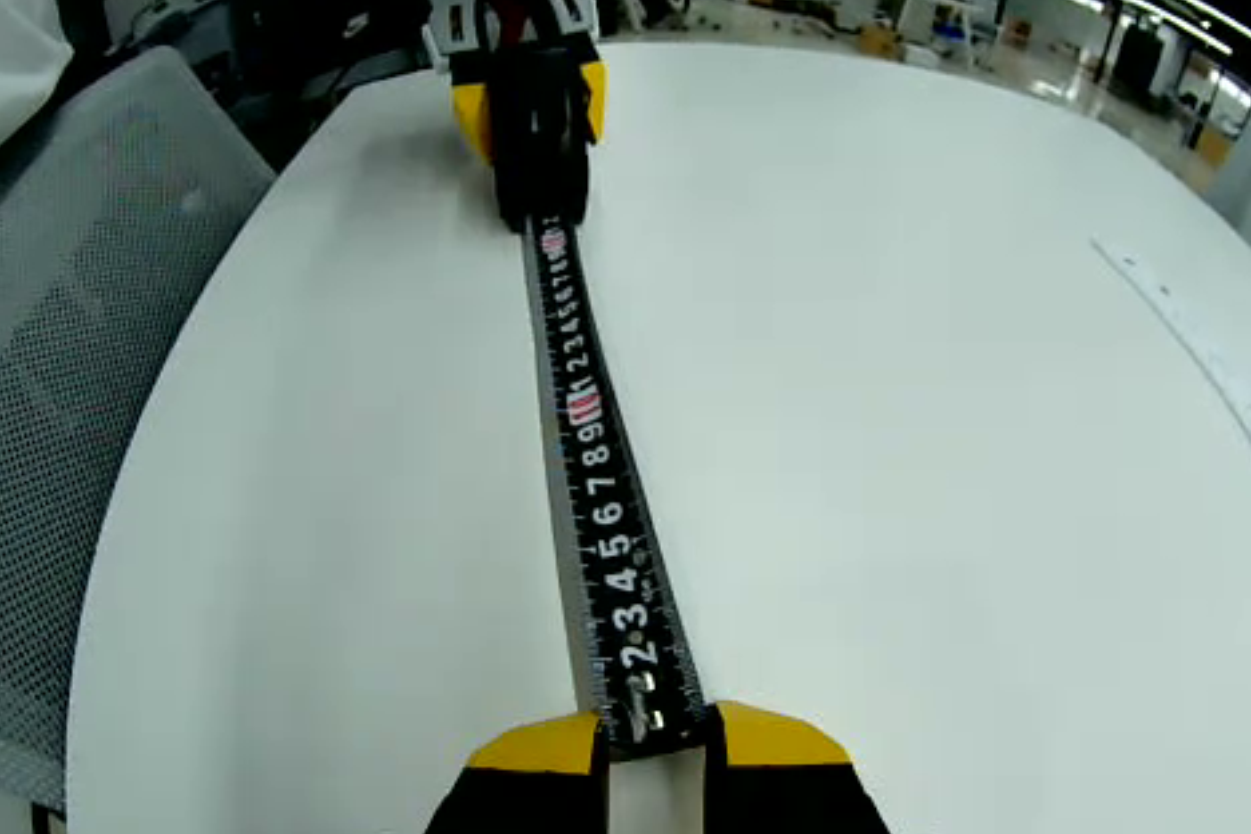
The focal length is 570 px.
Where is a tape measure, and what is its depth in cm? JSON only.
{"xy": [642, 682], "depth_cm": 11.6}
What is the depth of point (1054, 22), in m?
3.305
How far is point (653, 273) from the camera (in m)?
0.229
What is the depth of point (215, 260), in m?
0.286
